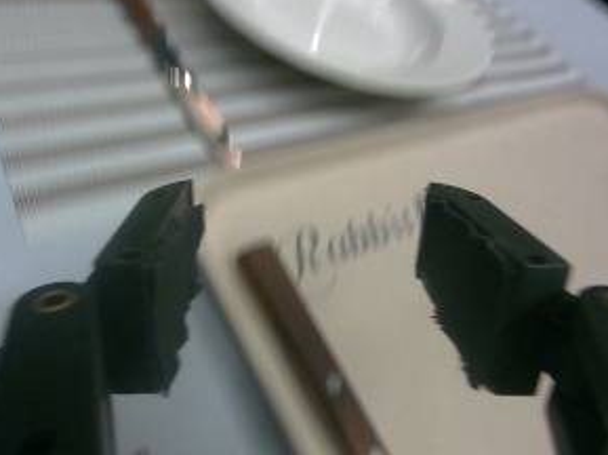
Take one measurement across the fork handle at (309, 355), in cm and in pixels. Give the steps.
True size ≈ 1.6 cm
Edges: (292, 365), (327, 346)
Size in the image = √((327 - 292)² + (365 - 346)²) = 40 px
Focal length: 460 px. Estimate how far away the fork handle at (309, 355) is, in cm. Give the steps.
Depth = focal length · true size / size in the image = 460 · 1.6 / 40 = 18.4 cm
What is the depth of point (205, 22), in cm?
29.3
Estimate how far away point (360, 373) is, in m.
0.177
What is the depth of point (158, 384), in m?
0.076
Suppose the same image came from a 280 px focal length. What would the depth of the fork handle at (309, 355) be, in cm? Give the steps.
Depth = focal length · true size / size in the image = 280 · 1.6 / 40 = 11.2 cm
